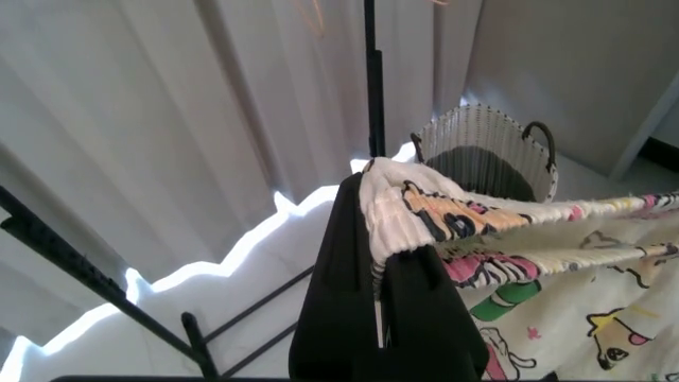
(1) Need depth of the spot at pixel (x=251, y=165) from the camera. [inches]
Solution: 47.2 inches
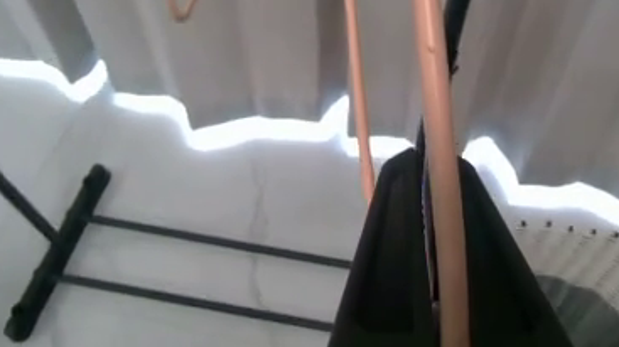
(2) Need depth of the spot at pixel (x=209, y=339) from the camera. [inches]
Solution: 43.2 inches
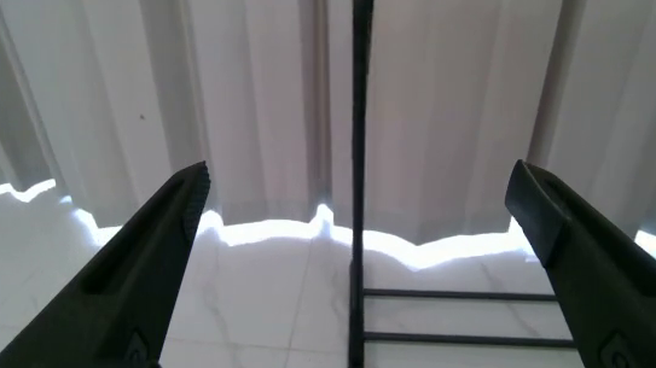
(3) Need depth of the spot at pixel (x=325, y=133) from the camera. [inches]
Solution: 46.7 inches
